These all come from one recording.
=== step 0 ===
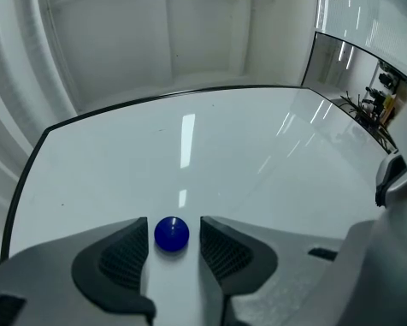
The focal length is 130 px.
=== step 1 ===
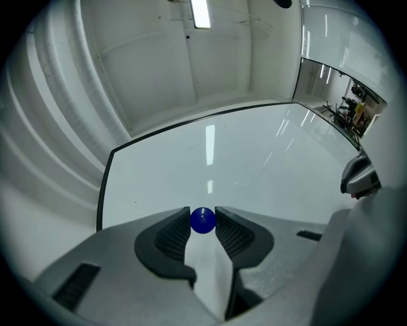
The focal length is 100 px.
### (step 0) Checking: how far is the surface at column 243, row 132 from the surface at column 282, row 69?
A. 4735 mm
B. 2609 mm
B. 2609 mm

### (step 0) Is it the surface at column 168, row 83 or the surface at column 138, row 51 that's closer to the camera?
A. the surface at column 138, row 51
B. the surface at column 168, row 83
A. the surface at column 138, row 51

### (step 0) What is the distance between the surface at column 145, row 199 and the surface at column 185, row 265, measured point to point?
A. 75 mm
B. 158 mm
A. 75 mm

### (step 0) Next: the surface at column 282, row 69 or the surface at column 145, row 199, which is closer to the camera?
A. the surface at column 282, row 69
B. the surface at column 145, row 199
B. the surface at column 145, row 199

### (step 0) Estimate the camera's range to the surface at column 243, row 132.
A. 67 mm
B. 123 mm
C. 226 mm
C. 226 mm

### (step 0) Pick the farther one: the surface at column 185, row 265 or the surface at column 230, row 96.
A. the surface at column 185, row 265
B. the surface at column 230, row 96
B. the surface at column 230, row 96

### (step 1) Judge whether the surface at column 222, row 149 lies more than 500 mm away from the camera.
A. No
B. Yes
A. No

